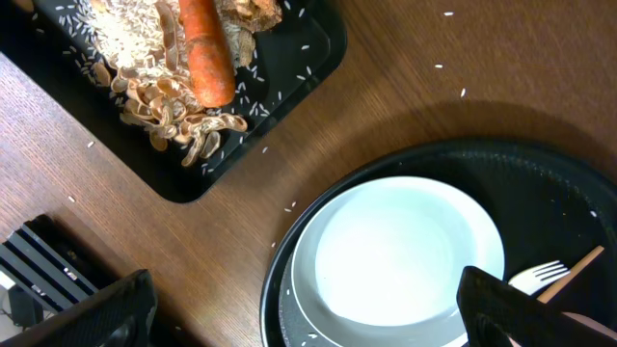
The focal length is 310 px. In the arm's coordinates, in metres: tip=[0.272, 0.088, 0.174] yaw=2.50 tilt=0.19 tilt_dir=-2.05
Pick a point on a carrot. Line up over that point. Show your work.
Carrot: at (210, 67)
Going straight down, the gripper lands at: (315, 157)
Error right in the image: about -0.074 m
Error up in the image: about 0.072 m
Image right, in the arm's axes = (cos(yaw), sin(yaw)) = (cos(2.50), sin(2.50)) = (-0.801, 0.598)
Image up, in the arm's axes = (-sin(yaw), cos(yaw)) = (-0.598, -0.801)
Move = error right * image right + error up * image up = -0.074 * (-0.801, 0.598) + 0.072 * (-0.598, -0.801) = (0.016, -0.102) m
New position = tip + move = (0.272, 0.088) + (0.016, -0.102) = (0.288, -0.014) m
Distance to move = sqrt(0.016^2 + (-0.102)^2) = 0.103 m
Lined up to begin with (within 0.02 m)? 0.103 >= 0.02, so no
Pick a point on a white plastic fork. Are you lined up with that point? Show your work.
White plastic fork: at (541, 275)
Going straight down, the gripper lands at: (315, 157)
Error right in the image: about 0.213 m
Error up in the image: about -0.108 m
Image right, in the arm's axes = (cos(yaw), sin(yaw)) = (cos(2.50), sin(2.50)) = (-0.801, 0.598)
Image up, in the arm's axes = (-sin(yaw), cos(yaw)) = (-0.598, -0.801)
Move = error right * image right + error up * image up = 0.213 * (-0.801, 0.598) + (-0.108) * (-0.598, -0.801) = (-0.106, 0.214) m
New position = tip + move = (0.272, 0.088) + (-0.106, 0.214) = (0.166, 0.302) m
Distance to move = sqrt((-0.106)^2 + 0.214^2) = 0.239 m
Lined up (within 0.02 m)? 0.239 >= 0.02, so no
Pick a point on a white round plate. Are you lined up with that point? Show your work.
White round plate: at (390, 241)
Going straight down, the gripper lands at: (315, 157)
Error right in the image: about 0.070 m
Error up in the image: about -0.077 m
Image right, in the arm's axes = (cos(yaw), sin(yaw)) = (cos(2.50), sin(2.50)) = (-0.801, 0.598)
Image up, in the arm's axes = (-sin(yaw), cos(yaw)) = (-0.598, -0.801)
Move = error right * image right + error up * image up = 0.070 * (-0.801, 0.598) + (-0.077) * (-0.598, -0.801) = (-0.010, 0.104) m
New position = tip + move = (0.272, 0.088) + (-0.010, 0.104) = (0.262, 0.192) m
Distance to move = sqrt((-0.010)^2 + 0.104^2) = 0.104 m
Lined up (within 0.02 m)? 0.104 >= 0.02, so no
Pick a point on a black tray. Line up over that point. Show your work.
Black tray: at (33, 47)
Going straight down, the gripper lands at: (315, 157)
Error right in the image: about -0.230 m
Error up in the image: about 0.089 m
Image right, in the arm's axes = (cos(yaw), sin(yaw)) = (cos(2.50), sin(2.50)) = (-0.801, 0.598)
Image up, in the arm's axes = (-sin(yaw), cos(yaw)) = (-0.598, -0.801)
Move = error right * image right + error up * image up = -0.230 * (-0.801, 0.598) + 0.089 * (-0.598, -0.801) = (0.131, -0.209) m
New position = tip + move = (0.272, 0.088) + (0.131, -0.209) = (0.403, -0.121) m
Distance to move = sqrt(0.131^2 + (-0.209)^2) = 0.247 m
Lined up to begin with (within 0.02 m)? 0.247 >= 0.02, so no
